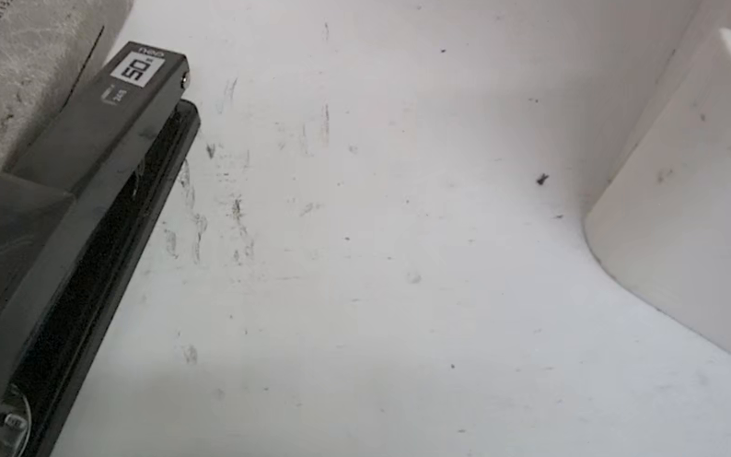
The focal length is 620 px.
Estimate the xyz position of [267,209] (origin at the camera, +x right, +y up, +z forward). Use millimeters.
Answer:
(-36, 6, 217)

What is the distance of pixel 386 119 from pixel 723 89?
106mm

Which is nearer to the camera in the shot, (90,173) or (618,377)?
(90,173)

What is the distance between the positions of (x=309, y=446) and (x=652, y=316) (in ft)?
0.370

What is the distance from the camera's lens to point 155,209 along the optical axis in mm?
202

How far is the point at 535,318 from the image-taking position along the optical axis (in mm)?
212

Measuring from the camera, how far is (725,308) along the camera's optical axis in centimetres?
20.8

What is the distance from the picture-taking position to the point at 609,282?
224mm

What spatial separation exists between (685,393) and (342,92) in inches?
5.62

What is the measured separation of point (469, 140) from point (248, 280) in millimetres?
100

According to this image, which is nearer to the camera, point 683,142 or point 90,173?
point 90,173

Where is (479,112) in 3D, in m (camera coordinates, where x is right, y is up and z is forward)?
(0.040, 0.042, 0.258)

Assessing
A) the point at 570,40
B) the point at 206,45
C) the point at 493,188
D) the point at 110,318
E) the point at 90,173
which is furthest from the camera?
the point at 570,40

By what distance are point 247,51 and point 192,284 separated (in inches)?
4.33

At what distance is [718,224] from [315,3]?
17.3cm

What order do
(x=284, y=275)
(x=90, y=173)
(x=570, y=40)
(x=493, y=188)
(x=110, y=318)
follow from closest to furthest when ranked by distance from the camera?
(x=90, y=173) → (x=110, y=318) → (x=284, y=275) → (x=493, y=188) → (x=570, y=40)

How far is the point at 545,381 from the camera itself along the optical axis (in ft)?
0.658

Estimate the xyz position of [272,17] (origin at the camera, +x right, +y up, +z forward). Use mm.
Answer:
(-43, 89, 275)

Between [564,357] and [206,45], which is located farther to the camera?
[206,45]

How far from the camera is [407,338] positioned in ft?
0.657

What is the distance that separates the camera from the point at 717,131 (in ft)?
0.589

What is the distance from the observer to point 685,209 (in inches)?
7.76

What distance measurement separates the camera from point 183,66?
0.208m
